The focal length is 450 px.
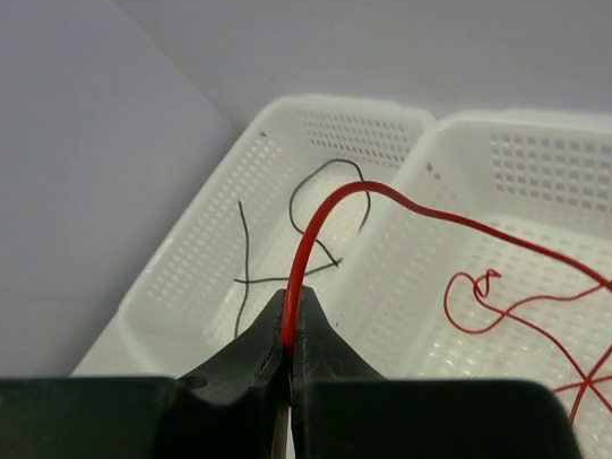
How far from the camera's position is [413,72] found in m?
0.377

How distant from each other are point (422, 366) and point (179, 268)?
305 millimetres

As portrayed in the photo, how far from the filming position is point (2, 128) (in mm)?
583

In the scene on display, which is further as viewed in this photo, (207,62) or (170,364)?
(207,62)

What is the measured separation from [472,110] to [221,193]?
0.307m

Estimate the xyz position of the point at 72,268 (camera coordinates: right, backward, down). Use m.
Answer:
(-0.356, -0.680, 0.060)

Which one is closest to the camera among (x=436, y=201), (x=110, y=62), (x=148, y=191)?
(x=436, y=201)

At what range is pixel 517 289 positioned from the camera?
1.222 feet

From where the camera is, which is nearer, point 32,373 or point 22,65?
point 22,65

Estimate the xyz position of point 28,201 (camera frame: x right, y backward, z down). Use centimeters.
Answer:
(-38.6, -62.2, -3.8)

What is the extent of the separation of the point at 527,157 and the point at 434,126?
0.080 m

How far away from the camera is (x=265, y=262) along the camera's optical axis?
566mm

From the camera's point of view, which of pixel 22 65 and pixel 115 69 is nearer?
pixel 22 65

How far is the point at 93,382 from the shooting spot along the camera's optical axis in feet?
0.112

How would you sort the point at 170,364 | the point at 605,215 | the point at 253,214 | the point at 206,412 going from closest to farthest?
the point at 206,412 → the point at 605,215 → the point at 170,364 → the point at 253,214

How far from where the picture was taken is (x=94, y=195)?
2.217 feet

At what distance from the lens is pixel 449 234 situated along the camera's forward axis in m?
0.412

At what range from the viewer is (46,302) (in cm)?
66.8

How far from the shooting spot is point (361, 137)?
484 millimetres

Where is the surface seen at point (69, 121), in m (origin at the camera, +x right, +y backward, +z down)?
(-0.332, -0.631, -0.152)

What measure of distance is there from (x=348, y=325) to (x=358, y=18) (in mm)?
247

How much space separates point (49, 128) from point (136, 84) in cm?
14.0

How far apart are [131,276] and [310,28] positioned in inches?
20.31
